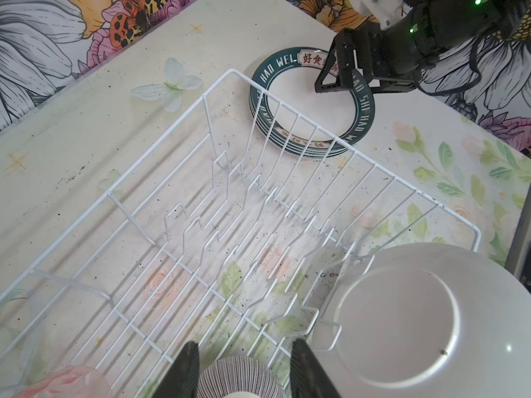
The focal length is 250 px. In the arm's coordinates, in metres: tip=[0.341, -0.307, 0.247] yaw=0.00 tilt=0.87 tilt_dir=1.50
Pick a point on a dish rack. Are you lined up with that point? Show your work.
Dish rack: pixel (209, 252)
Going straight down, the gripper lands at: (229, 336)
Gap right in the picture ~ -0.029 m
Gap up in the picture ~ 0.098 m
Picture right, in the arm's axes = (cos(yaw), sin(yaw)) = (cos(0.00), sin(0.00)) = (1.000, 0.000)
Picture up, in the arm's axes = (-sin(yaw), cos(yaw)) = (0.000, 1.000)
Move = gap right * picture right + gap up * picture up = -0.029 * (1.000, 0.000) + 0.098 * (0.000, 1.000) = (-0.029, 0.098) m
Goal = tip + move = (0.341, -0.307) + (-0.029, 0.098) = (0.312, -0.209) m
Distance to move = sqrt((-0.029)**2 + 0.098**2) = 0.102 m
Lined up (within 0.02 m)? 0.102 >= 0.02, so no
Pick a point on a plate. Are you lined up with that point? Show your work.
Plate: pixel (288, 71)
Going straight down, the gripper lands at: (229, 336)
Gap right in the picture ~ 0.095 m
Gap up in the picture ~ 0.388 m
Picture right, in the arm's axes = (cos(yaw), sin(yaw)) = (cos(0.00), sin(0.00)) = (1.000, 0.000)
Picture up, in the arm's axes = (-sin(yaw), cos(yaw)) = (0.000, 1.000)
Move = gap right * picture right + gap up * picture up = 0.095 * (1.000, 0.000) + 0.388 * (0.000, 1.000) = (0.095, 0.388) m
Goal = tip + move = (0.341, -0.307) + (0.095, 0.388) = (0.436, 0.081) m
Distance to move = sqrt(0.095**2 + 0.388**2) = 0.399 m
Lined up (within 0.02 m)? 0.399 >= 0.02, so no
